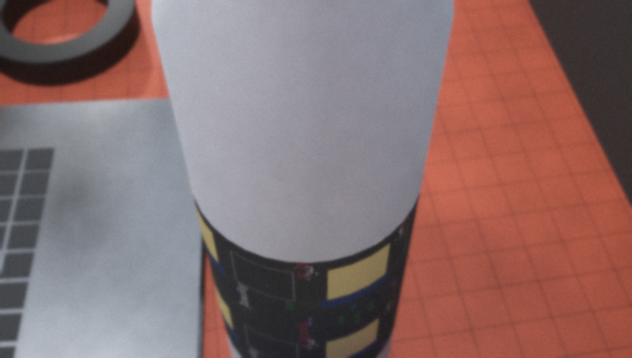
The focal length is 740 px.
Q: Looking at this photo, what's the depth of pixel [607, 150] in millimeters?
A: 471 mm
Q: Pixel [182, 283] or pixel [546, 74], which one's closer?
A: pixel [182, 283]
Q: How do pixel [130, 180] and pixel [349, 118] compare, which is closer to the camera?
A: pixel [349, 118]
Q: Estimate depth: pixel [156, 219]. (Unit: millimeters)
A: 432 mm
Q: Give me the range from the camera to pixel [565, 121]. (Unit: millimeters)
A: 493 mm
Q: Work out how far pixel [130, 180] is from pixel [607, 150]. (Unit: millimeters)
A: 301 mm
